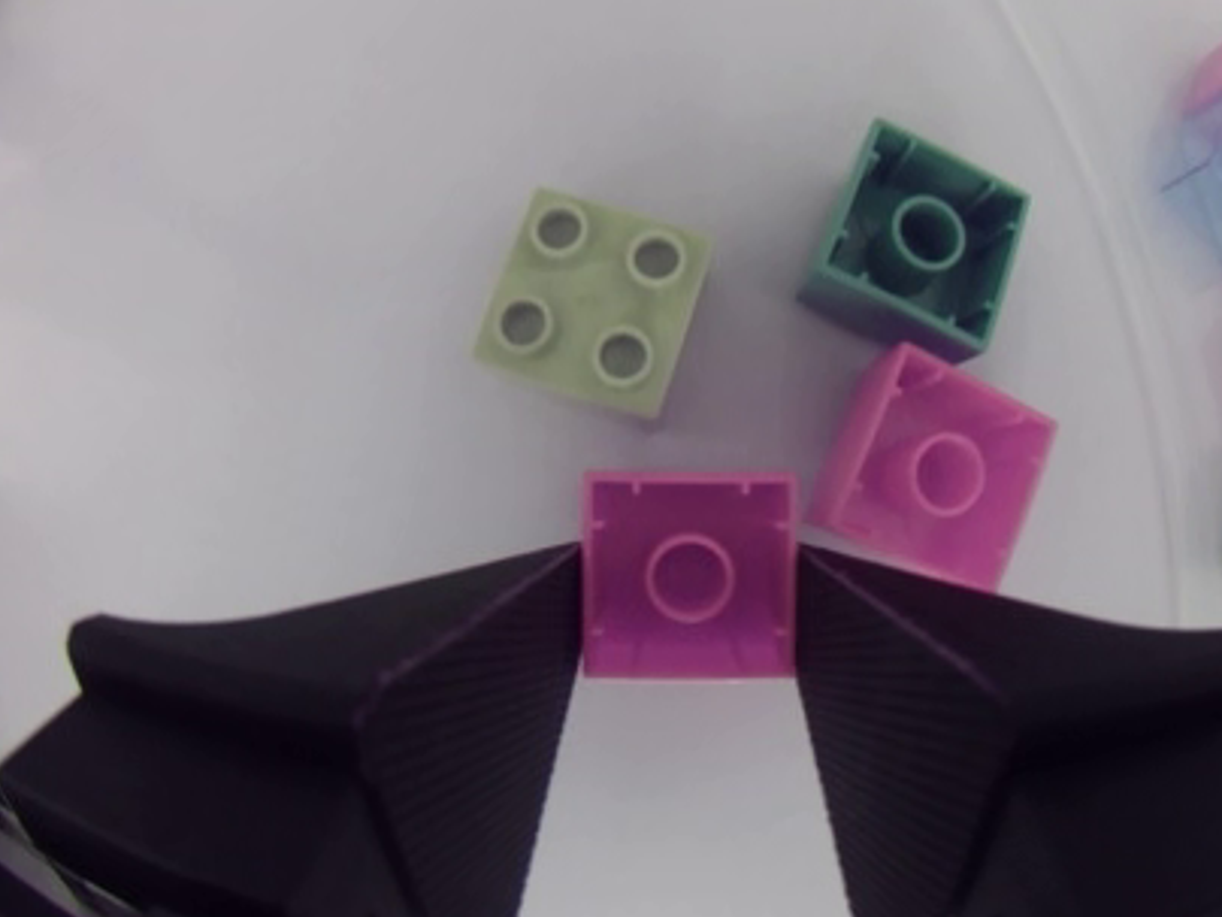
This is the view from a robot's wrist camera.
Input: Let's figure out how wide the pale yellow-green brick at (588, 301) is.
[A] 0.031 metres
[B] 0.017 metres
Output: [A] 0.031 metres
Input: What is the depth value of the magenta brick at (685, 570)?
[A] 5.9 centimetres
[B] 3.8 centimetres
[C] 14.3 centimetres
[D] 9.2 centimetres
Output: [D] 9.2 centimetres
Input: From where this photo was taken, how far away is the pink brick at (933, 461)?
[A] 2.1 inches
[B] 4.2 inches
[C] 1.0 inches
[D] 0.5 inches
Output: [B] 4.2 inches
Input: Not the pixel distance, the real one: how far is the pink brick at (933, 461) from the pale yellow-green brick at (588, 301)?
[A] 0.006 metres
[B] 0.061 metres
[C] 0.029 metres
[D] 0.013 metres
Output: [B] 0.061 metres
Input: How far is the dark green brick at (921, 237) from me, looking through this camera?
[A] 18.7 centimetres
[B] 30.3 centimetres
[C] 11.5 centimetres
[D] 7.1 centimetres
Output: [C] 11.5 centimetres
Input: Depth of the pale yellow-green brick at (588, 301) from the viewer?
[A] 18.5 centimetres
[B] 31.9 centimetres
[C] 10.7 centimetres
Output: [C] 10.7 centimetres
